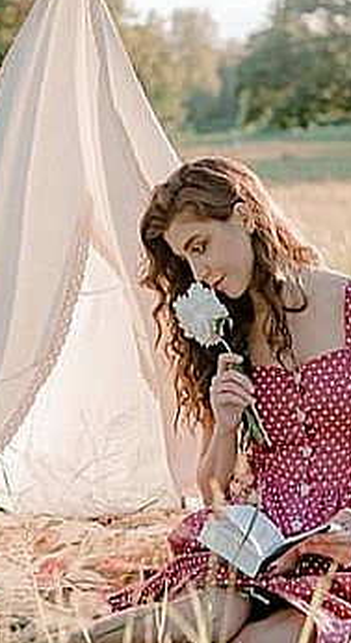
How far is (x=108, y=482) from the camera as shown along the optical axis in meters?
3.67

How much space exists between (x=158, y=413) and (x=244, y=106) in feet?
11.4

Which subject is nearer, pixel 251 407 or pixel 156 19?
pixel 251 407

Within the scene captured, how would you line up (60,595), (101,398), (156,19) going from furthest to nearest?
(156,19)
(101,398)
(60,595)

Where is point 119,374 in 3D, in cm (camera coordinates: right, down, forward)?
(-11, 10, 366)

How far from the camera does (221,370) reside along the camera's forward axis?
9.91 ft

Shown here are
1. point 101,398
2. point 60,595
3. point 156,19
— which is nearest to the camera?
point 60,595

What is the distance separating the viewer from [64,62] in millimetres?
3445

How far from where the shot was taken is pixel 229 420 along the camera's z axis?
303 cm

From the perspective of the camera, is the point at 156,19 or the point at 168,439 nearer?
the point at 168,439

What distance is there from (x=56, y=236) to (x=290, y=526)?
2.51 ft

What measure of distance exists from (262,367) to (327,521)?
275mm

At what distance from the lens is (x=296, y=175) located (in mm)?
7005

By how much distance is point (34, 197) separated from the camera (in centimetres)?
341

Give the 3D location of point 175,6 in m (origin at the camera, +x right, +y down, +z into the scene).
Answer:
(0.00, -1.12, 6.72)

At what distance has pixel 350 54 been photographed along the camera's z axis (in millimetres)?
7102

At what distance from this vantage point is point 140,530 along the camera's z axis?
352cm

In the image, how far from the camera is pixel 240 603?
2.84 m

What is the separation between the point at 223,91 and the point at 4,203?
11.9ft

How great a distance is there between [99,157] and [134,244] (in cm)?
17

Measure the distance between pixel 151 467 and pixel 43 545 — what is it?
0.31 meters

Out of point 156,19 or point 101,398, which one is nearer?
point 101,398

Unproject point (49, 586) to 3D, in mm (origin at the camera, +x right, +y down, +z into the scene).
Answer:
(-212, 443, 3184)
